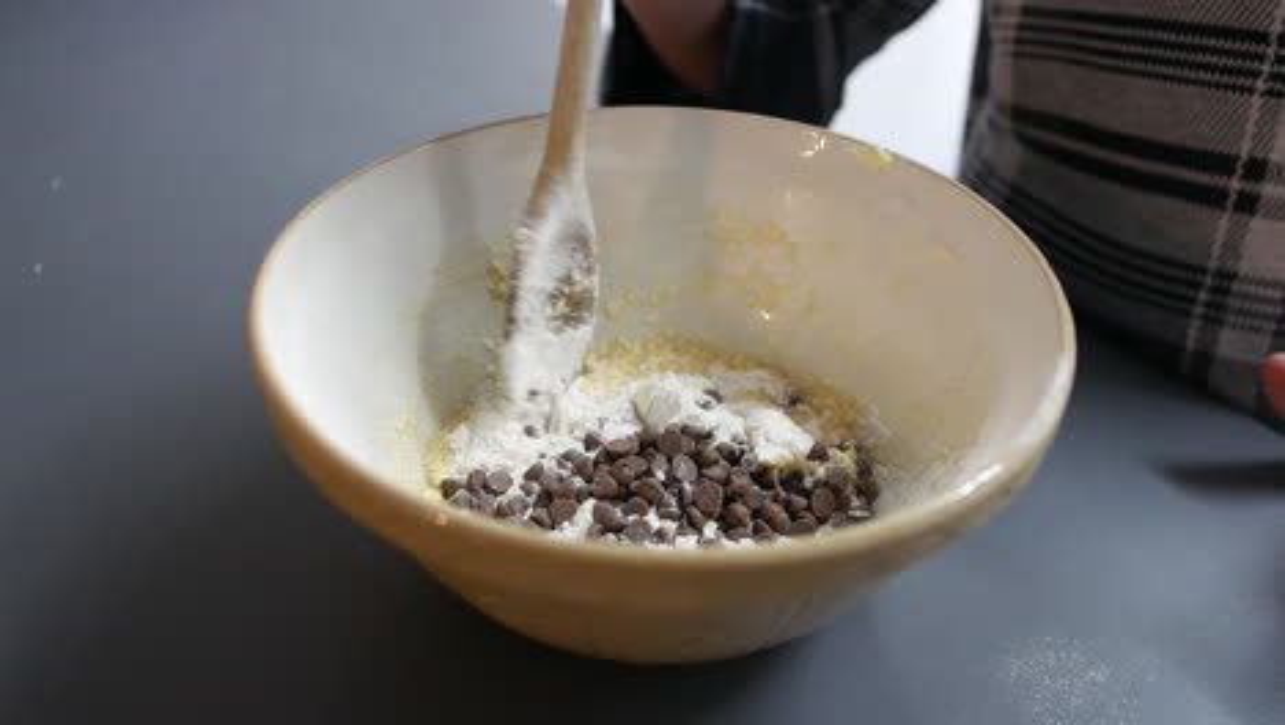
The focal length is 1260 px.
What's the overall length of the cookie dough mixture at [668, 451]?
around 6.2 inches
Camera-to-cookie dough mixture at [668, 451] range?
around 18.0 inches
